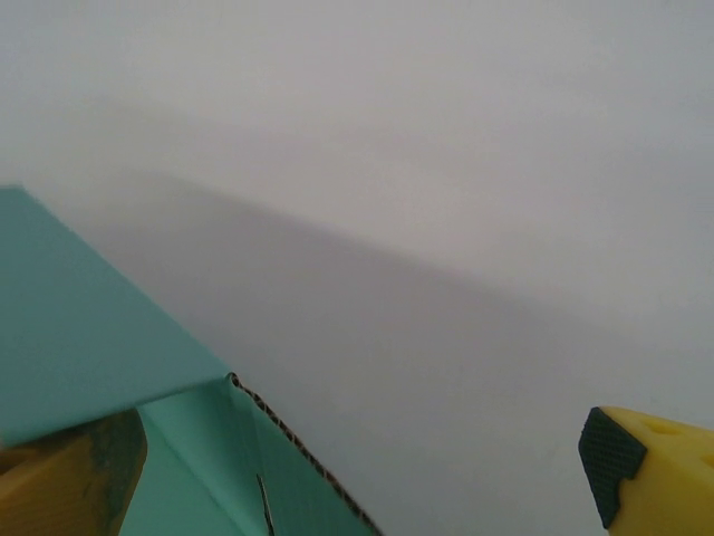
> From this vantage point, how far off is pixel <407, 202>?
Maybe 25.2cm.
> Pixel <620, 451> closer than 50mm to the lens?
No
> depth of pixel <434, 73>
29.6cm from the camera.
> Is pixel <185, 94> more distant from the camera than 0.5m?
No
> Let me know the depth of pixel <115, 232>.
The camera is 26.4cm from pixel <115, 232>.
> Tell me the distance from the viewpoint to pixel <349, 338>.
22.0cm from the camera.
